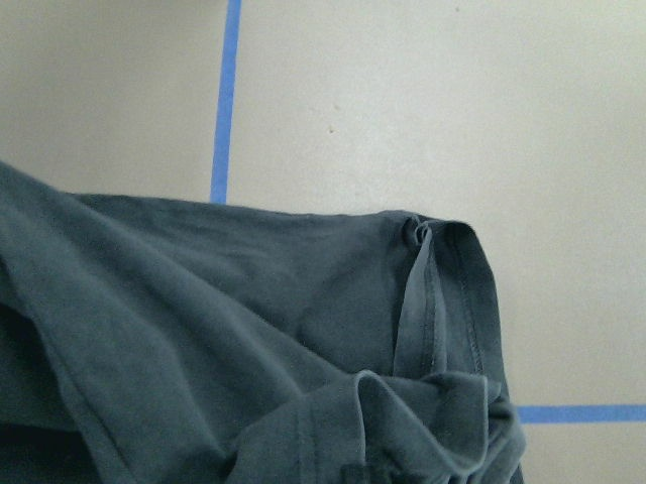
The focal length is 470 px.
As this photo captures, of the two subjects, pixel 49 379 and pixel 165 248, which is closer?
pixel 49 379

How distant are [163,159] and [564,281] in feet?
0.907

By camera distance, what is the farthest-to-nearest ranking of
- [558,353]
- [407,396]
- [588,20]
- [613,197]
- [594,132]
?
[588,20] > [594,132] > [613,197] > [558,353] > [407,396]

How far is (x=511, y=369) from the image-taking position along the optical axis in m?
0.284

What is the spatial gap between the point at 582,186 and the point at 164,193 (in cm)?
30.1

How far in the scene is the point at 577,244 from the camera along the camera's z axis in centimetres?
32.9

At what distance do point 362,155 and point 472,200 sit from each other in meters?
0.083

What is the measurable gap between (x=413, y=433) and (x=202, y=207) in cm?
17.3

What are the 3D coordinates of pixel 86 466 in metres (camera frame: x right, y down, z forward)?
(-0.104, 0.099, 0.204)

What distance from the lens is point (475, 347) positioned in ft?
0.892

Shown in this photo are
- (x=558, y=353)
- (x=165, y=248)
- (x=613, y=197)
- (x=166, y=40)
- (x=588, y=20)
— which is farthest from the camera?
(x=588, y=20)

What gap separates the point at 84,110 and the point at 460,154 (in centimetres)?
25.7

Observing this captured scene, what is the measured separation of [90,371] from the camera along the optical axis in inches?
7.67

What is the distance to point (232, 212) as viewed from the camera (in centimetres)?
28.2

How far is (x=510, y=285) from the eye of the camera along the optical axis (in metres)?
0.306

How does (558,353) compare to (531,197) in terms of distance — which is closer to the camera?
(558,353)

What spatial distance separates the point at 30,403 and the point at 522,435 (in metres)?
0.224

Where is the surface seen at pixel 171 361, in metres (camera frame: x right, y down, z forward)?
(-0.068, 0.054, 0.209)

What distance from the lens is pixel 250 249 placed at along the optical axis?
10.71 inches

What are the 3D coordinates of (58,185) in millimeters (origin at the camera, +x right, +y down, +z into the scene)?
(-157, -33, 275)

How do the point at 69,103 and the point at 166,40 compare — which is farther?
the point at 166,40

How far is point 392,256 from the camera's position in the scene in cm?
29.0

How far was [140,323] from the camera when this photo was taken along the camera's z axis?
211 millimetres
